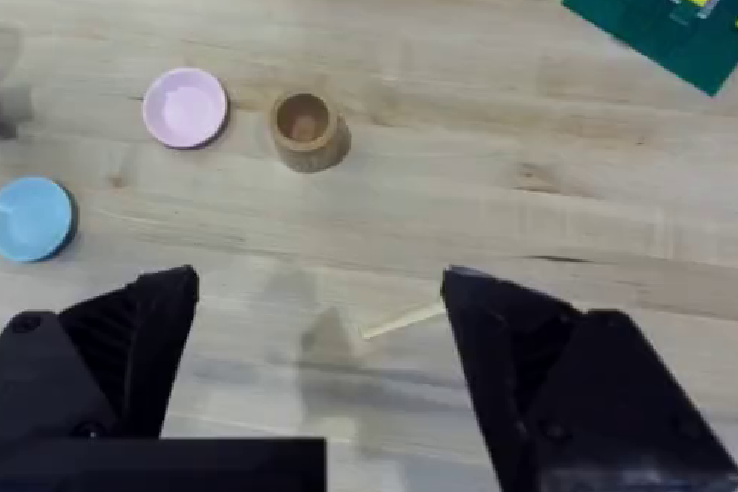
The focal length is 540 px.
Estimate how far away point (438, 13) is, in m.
0.515
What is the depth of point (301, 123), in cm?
47.1
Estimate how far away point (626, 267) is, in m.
0.461
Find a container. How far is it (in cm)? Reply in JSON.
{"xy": [307, 128], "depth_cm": 47.7}
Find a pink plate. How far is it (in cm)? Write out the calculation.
Location: (186, 105)
Opposite edges: (142, 109), (229, 109)
Size in the image = 229 - 142 = 87 px
Physical size ≈ 8.2 cm
Depth = focal length * physical size / size in the image = 540 * 8.2 / 87 = 50.9 cm
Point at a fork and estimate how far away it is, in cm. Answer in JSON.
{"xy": [401, 323], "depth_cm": 46.2}
